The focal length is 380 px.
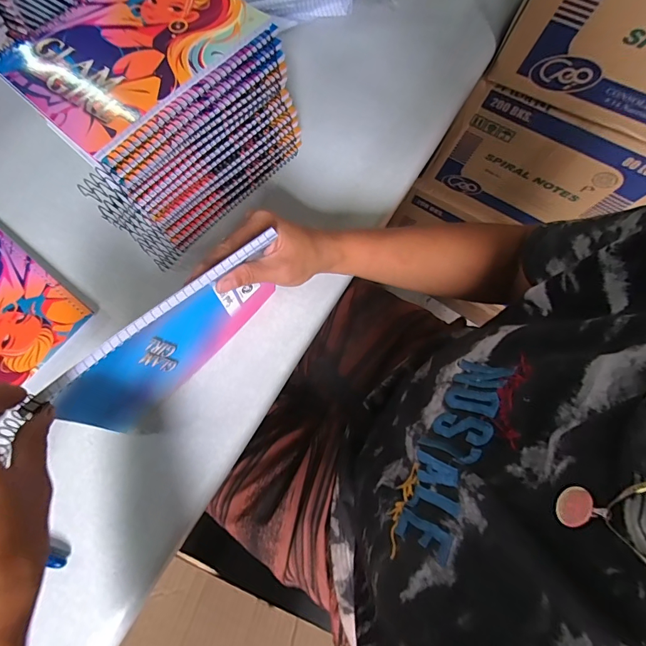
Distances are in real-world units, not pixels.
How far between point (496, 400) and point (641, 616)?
4.74 inches

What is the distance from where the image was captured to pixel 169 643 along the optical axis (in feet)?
1.54

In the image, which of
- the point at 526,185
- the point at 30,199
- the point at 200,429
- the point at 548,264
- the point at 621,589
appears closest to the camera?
the point at 621,589

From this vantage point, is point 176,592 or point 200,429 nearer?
point 200,429

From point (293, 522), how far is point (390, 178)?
419mm

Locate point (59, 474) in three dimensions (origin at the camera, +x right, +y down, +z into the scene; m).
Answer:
(-0.240, 0.135, 0.340)

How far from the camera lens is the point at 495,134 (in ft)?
2.13

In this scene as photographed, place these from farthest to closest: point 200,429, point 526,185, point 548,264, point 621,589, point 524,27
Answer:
point 526,185 → point 524,27 → point 200,429 → point 548,264 → point 621,589

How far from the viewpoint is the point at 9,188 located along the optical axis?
401 mm

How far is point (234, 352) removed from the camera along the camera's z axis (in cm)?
38.4

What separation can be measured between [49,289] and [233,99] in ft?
0.88

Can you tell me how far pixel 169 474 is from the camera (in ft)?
1.16

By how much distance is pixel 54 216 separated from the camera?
40.0 centimetres

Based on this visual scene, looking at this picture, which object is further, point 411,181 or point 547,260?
point 411,181

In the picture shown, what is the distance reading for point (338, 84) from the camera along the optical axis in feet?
1.56

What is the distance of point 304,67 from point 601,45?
34.9cm

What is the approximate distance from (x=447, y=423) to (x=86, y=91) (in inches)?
14.69

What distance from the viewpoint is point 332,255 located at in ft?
1.09

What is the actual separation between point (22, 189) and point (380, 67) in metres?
0.49

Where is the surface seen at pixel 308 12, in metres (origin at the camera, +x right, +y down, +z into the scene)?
(-0.020, -0.440, 0.492)

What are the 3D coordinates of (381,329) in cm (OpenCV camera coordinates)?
(7.5, 0.4, 53.3)

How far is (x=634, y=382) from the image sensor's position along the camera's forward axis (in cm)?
20.1
